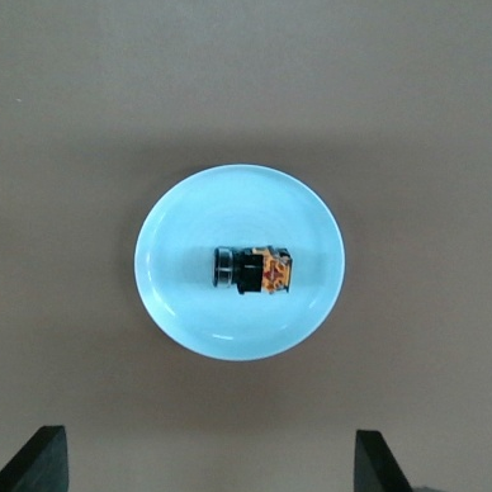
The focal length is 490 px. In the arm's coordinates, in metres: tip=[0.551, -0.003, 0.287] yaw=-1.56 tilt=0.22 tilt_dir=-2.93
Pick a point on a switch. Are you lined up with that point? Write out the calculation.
Switch: at (254, 271)
Where the gripper would land: (217, 225)
Offset right in the image ≈ 0.031 m
Offset up in the image ≈ -0.035 m
Image right, in the arm's axes = (cos(yaw), sin(yaw)) = (cos(-1.56), sin(-1.56)) = (0.011, -1.000)
Image up, in the arm's axes = (-sin(yaw), cos(yaw)) = (1.000, 0.011)
Move = offset right × image right + offset up × image up = 0.031 × (0.011, -1.000) + (-0.035) × (1.000, 0.011) = (-0.035, -0.031) m
New position = tip + move = (0.551, -0.003) + (-0.035, -0.031) = (0.516, -0.034) m
Distance to move = √((-0.035)² + (-0.031)²) = 0.047 m
Lined up (within 0.02 m)? 0.047 ≥ 0.02, so no
